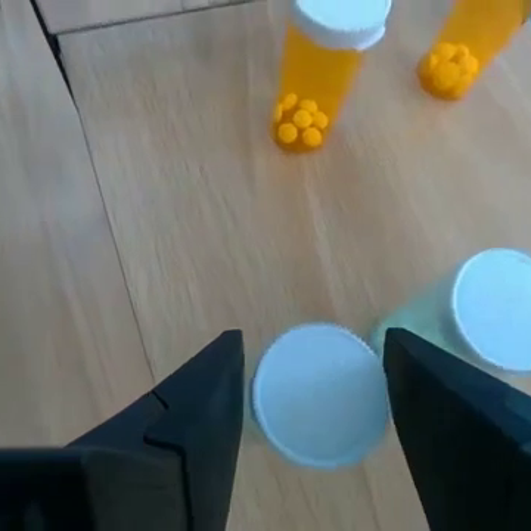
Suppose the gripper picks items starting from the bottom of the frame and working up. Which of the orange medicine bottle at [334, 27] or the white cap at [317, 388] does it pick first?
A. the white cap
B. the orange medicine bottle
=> A
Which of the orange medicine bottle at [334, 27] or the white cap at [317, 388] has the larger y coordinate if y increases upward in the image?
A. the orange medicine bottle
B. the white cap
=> A
